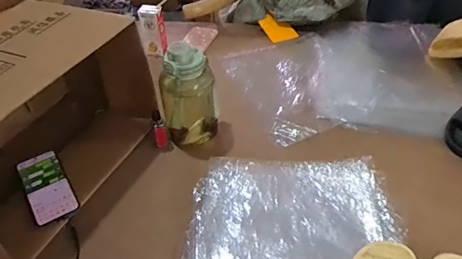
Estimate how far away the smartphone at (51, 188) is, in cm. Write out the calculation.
Edges: (35, 156), (60, 219)
Real size across the view ~ 12.7 cm
Apparent size = sqrt((60 - 35)**2 + (219 - 156)**2) = 68 px
Focal length ~ 390 px
Distance from the camera = focal length * real size / apparent size = 390 * 12.7 / 68 = 72.8 cm
